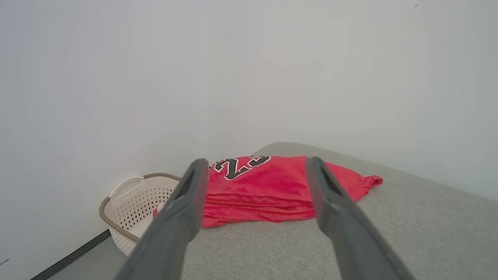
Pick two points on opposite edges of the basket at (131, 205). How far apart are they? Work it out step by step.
Physical size ≈ 22.5 cm
Opposite edges: (111, 235), (154, 173)
Apparent size = √((154 − 111)² + (235 − 173)²) = 75 px
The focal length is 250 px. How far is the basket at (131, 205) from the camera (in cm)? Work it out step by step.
Depth = focal length × physical size ÷ apparent size = 250 × 22.5 ÷ 75 = 75.0 cm
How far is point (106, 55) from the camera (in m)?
0.581
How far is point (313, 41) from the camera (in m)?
0.678
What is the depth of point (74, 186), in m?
0.583
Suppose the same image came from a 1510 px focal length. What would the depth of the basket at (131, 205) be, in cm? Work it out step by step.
Depth = focal length × physical size ÷ apparent size = 1510 × 22.5 ÷ 75 = 453.0 cm
